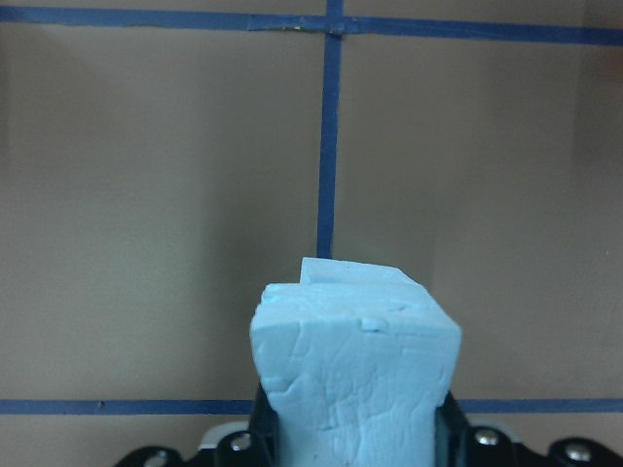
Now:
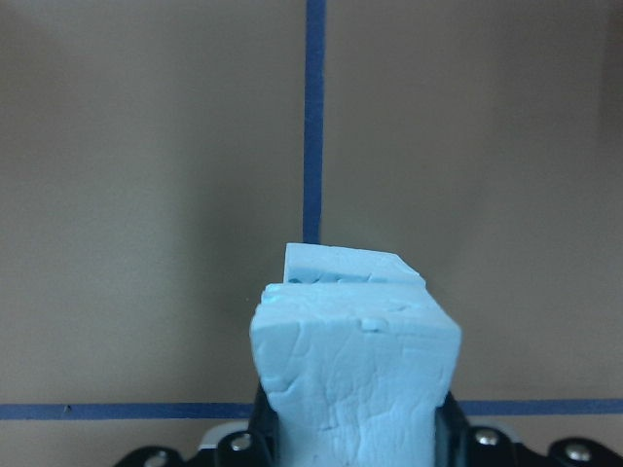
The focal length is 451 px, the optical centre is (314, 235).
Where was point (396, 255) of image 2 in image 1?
[399, 269]
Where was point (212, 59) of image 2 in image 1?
[242, 98]
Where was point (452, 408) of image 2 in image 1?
on the gripper
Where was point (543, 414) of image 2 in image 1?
[526, 413]
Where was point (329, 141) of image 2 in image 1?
[341, 169]
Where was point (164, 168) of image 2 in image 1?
[197, 191]
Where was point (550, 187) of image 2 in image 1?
[531, 212]
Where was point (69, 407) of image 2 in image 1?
[102, 403]
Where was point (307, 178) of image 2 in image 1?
[321, 201]
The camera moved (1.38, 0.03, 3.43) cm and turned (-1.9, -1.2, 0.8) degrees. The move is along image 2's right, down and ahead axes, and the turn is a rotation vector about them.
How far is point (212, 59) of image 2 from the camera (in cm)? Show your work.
Match in image 1: (242, 98)
Lens distortion: small
With the camera's turn undone = (242, 98) rotated by (1.9, 1.2, -0.8) degrees = (249, 83)
Shift in x = 249 − 212 = 37 px
Pixels from centre = 249 − 314 = -65 px
Depth = (focal length × move right − pixels from centre × move ahead) ÷ shift = (451 × 1.38 − (-65) × 3.43) ÷ 37 = (622.38 − (-222.95)) ÷ 37 = 845.33 ÷ 37 = 22.8 cm
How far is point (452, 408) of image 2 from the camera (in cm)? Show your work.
Match in image 1: it moves with the camera, so can't triangulate
Depth by eye ≈ 14.1 cm
